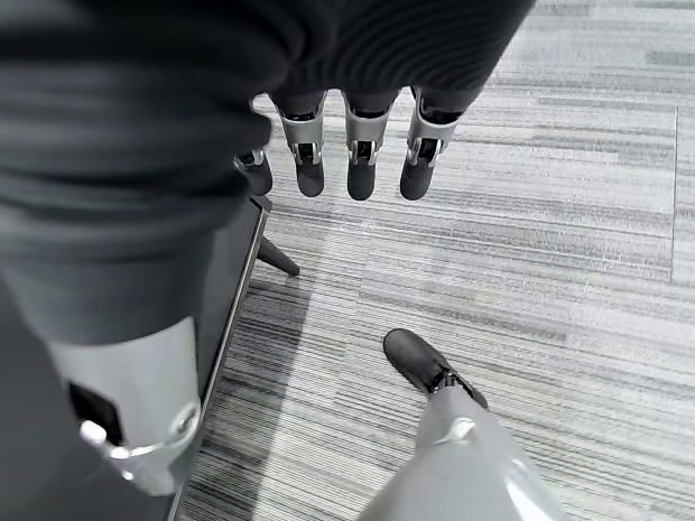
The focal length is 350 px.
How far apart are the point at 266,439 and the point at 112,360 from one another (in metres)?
0.628

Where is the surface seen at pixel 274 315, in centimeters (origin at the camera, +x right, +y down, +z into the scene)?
(-14.1, 10.6, 66.5)

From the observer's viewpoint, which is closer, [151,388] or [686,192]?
[151,388]

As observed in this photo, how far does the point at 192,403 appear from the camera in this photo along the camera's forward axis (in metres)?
0.077

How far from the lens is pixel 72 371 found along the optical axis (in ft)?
0.194

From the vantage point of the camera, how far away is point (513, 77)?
704 millimetres

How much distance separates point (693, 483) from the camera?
492 millimetres

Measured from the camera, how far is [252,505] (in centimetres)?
57.3

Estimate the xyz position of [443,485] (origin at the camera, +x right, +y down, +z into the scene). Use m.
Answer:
(0.059, 0.140, 0.215)

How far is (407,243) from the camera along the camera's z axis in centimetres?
65.6

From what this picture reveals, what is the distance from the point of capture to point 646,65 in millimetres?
666

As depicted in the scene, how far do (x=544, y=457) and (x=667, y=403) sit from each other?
0.196 m

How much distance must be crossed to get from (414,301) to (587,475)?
35.4 cm

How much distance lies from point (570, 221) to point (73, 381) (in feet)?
2.322

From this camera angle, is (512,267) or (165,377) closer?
(165,377)

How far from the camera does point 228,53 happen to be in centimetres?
5.1

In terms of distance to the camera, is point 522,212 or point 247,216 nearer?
point 247,216
